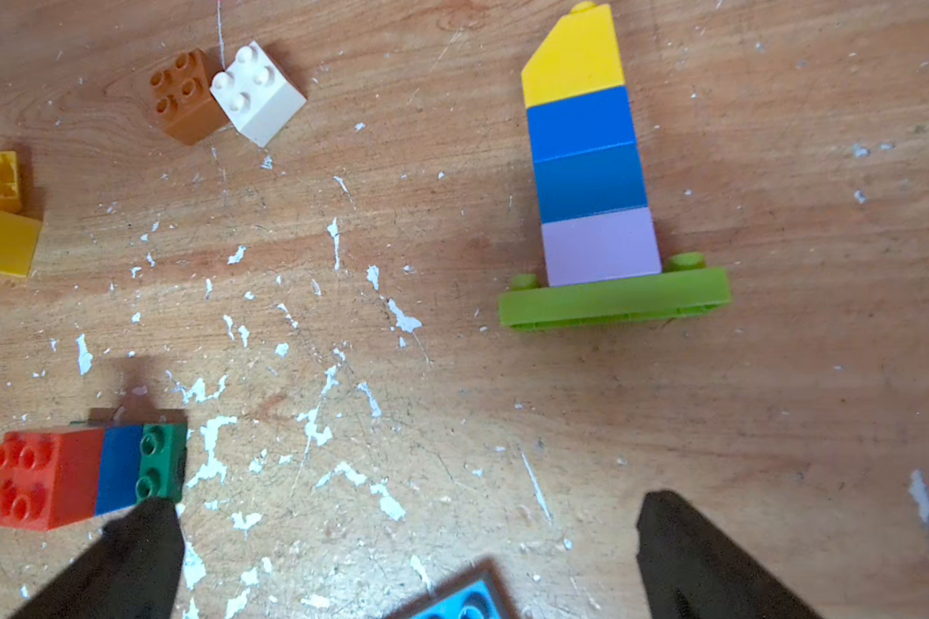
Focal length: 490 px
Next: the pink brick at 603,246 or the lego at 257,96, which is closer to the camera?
pink brick
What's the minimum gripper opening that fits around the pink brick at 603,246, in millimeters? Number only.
19
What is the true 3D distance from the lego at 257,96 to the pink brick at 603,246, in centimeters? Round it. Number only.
16
